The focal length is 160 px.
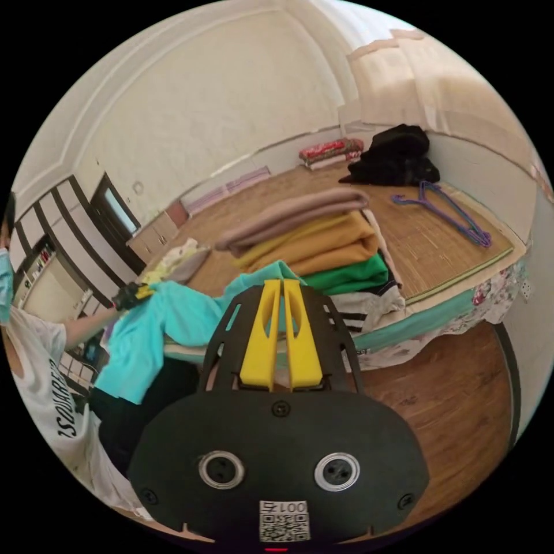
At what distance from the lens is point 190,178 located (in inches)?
77.30

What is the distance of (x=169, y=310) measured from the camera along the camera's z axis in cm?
48.9

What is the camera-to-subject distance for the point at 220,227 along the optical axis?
3.674 ft

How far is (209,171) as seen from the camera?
1924mm

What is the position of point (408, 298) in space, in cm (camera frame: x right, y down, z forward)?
(28.2, 3.6, 28.1)

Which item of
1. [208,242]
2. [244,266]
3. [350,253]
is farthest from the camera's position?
[208,242]

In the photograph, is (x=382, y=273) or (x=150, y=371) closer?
(x=382, y=273)

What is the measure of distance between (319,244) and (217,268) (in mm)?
546

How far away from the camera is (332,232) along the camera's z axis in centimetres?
25.6

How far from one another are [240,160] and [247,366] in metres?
2.52

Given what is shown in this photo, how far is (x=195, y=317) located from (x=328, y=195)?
468 millimetres

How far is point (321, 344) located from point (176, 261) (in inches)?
38.35

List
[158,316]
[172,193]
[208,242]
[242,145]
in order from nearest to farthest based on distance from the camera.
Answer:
[158,316] → [208,242] → [242,145] → [172,193]

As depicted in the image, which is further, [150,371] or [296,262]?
[150,371]

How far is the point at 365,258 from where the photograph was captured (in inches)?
9.53

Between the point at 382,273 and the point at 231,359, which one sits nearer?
the point at 231,359

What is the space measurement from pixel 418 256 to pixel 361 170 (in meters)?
0.67

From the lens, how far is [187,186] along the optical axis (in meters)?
2.04

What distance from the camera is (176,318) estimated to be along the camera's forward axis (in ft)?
1.52

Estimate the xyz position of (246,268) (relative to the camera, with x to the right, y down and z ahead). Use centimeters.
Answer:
(-6.9, -2.9, 34.8)

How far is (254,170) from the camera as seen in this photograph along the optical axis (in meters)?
1.94

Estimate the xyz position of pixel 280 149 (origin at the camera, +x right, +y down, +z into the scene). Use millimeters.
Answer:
(32, -1764, 1743)

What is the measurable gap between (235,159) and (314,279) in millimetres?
2383
